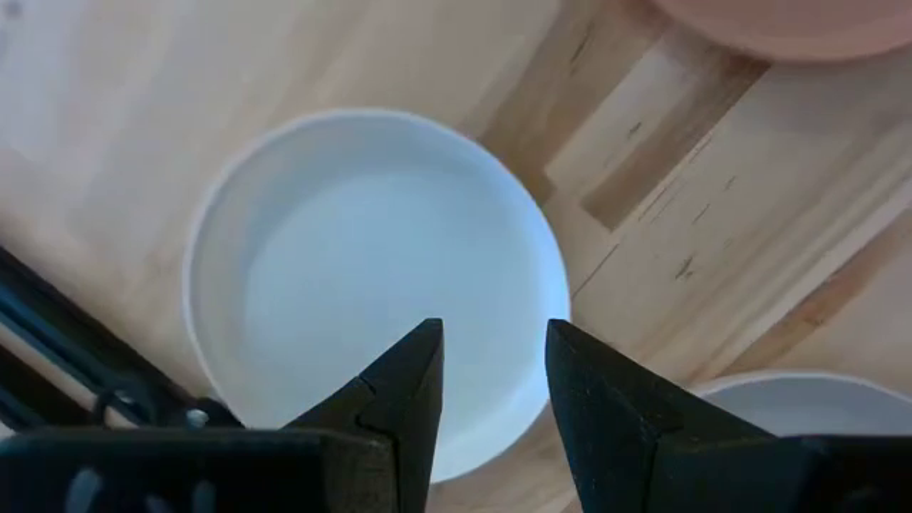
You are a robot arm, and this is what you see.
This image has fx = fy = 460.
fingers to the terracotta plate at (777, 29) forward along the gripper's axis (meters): 0.12
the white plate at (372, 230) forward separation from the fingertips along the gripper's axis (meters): 0.13
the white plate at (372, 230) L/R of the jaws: left
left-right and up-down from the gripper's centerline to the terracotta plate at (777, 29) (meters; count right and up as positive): [0.13, 0.08]
